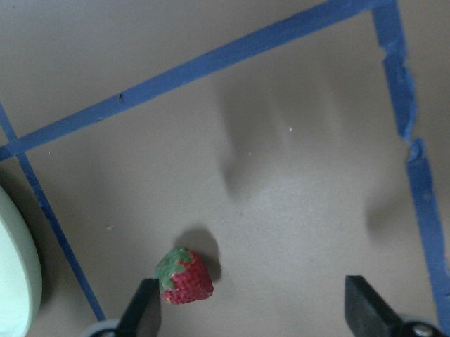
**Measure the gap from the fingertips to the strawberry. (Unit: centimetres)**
5 cm

